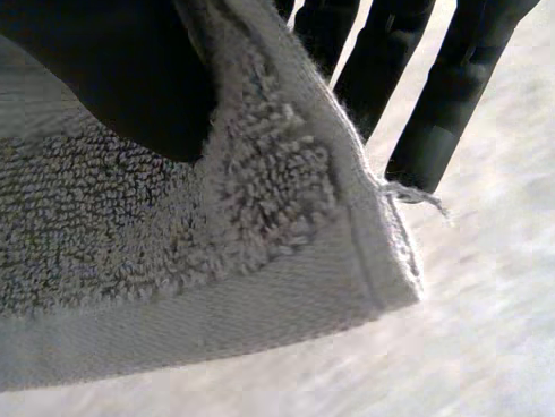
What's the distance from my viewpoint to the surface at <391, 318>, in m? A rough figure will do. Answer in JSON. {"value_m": 0.70}
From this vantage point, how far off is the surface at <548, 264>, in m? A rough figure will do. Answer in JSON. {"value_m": 0.80}
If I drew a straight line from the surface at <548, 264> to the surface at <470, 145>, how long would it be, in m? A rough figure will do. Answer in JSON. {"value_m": 0.28}
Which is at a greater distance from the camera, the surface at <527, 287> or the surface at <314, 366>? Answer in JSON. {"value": "surface at <527, 287>"}
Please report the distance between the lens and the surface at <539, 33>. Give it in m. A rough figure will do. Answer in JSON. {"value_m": 0.74}
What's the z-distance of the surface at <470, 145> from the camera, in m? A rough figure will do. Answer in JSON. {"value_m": 0.71}
